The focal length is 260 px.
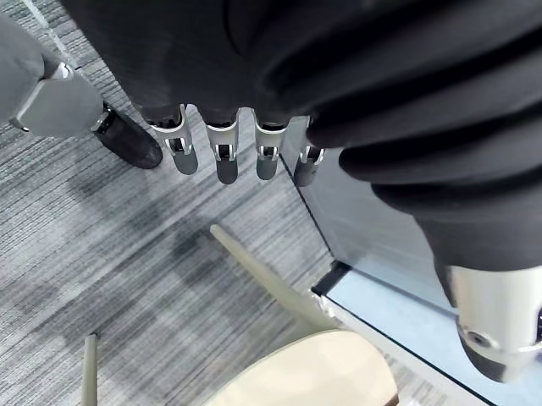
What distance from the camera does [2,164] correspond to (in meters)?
0.466

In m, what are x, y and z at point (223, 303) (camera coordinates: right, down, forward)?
(-0.150, 0.258, 0.722)

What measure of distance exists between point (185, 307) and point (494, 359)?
2.219 ft

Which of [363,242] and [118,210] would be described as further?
[363,242]

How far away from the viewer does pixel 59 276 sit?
1.794 ft

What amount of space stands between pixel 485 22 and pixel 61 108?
1.314 feet

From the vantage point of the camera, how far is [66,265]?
0.548 metres

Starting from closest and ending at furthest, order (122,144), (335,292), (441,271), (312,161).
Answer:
(441,271) → (312,161) → (122,144) → (335,292)

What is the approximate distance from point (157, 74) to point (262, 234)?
0.676m

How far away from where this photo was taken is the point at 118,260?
23.05 inches

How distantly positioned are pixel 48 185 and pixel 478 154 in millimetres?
677

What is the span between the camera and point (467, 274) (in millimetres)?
92

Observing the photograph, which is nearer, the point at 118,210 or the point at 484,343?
the point at 484,343

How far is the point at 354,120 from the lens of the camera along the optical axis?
0.201 ft

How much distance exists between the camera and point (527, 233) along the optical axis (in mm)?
71

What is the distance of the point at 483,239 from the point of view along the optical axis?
0.070 metres

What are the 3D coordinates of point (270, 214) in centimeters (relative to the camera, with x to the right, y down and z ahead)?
(-1.9, 0.7, 73.6)

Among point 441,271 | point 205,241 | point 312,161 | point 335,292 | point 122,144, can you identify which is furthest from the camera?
point 335,292

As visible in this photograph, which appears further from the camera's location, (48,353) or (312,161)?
(48,353)

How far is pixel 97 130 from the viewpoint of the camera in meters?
0.476

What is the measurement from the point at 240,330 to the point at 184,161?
0.726m

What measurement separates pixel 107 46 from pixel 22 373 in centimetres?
81.5

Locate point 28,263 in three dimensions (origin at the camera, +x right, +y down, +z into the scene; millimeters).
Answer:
(-509, 105, 521)
